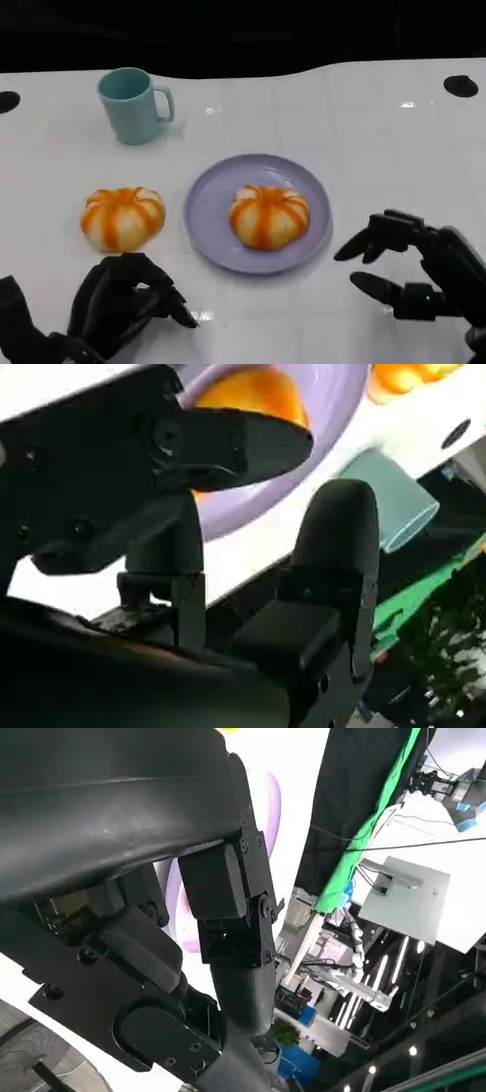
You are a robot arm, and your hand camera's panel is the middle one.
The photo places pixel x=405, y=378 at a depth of 38cm.
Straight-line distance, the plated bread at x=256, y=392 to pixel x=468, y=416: 49cm.
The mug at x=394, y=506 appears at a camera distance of 51cm.
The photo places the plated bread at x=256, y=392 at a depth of 29cm.
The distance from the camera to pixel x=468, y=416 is 66cm.
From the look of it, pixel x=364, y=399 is 44cm from the camera.
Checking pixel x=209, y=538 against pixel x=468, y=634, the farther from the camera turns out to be pixel x=468, y=634.
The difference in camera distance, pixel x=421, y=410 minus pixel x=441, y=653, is -331cm.
